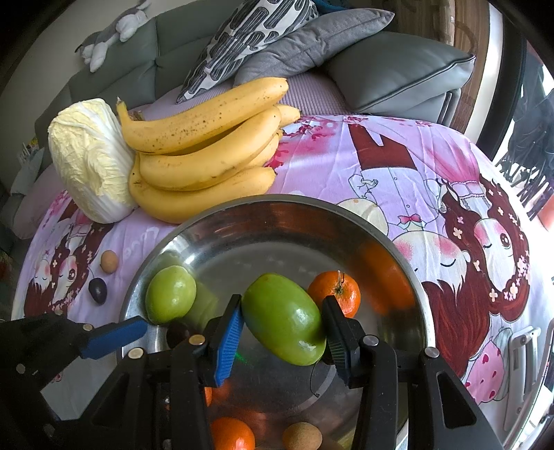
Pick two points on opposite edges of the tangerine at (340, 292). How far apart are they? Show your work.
Actual size ~ 3.7 cm
Edges: (311, 282), (361, 300)
Size in the image = sqrt((361 - 311)**2 + (300 - 282)**2) = 53 px
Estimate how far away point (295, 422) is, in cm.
11.2
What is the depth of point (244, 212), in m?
0.178
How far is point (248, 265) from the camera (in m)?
0.182
